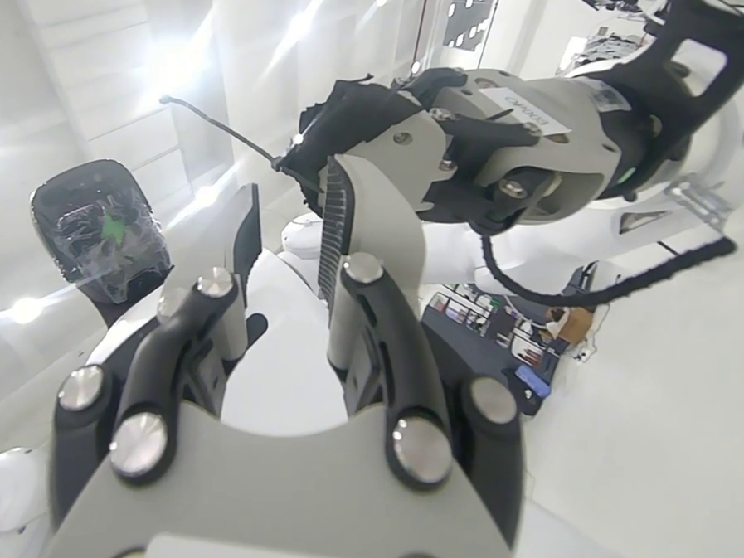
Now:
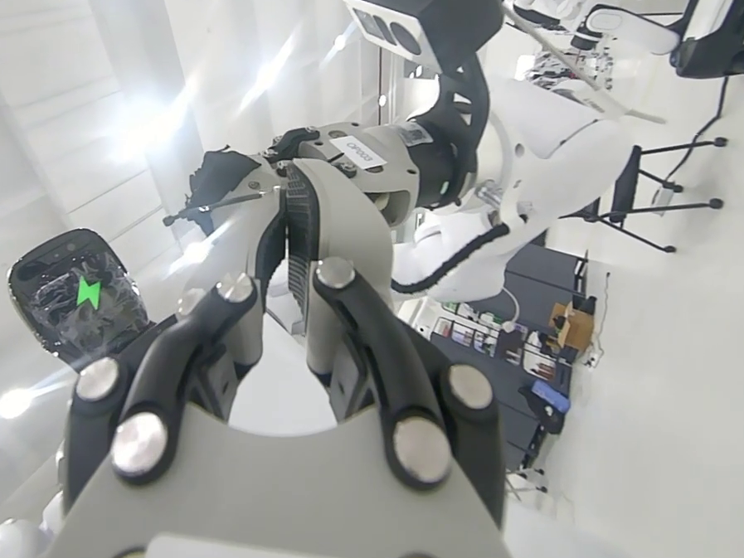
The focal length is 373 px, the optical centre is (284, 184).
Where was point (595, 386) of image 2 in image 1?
[580, 379]
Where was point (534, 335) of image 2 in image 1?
[528, 323]
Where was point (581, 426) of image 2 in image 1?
[559, 412]
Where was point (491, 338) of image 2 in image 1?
[483, 318]
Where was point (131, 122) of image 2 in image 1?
[156, 57]
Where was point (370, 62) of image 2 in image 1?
[409, 24]
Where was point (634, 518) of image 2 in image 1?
[596, 504]
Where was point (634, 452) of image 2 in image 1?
[608, 446]
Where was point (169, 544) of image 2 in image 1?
on the gripper
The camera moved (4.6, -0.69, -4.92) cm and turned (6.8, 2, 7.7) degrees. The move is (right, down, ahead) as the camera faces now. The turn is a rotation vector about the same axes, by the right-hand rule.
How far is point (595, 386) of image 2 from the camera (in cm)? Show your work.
Match in image 1: (580, 379)
Lens distortion: small
Corrected for the turn = (580, 379) rotated by (-6.8, -2, -7.7) degrees = (605, 389)
Shift in x = 605 - 595 = 10 px
Pixels from centre = 605 - 284 = 321 px
Depth = (focal length * move right - pixels from centre * move ahead) / shift = (373 * 4.6 - 321 * (-4.92)) / 10 = (1715.8 - (-1579.32)) / 10 = 3295.12 / 10 = 329.5 cm
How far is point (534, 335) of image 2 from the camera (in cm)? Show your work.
Match in image 1: (528, 323)
Lens distortion: small
Corrected for the turn = (528, 323) rotated by (-6.8, -2, -7.7) degrees = (540, 337)
Shift in x = 540 - 534 = 6 px, too small to triangulate
Depth ≈ 441.2 cm
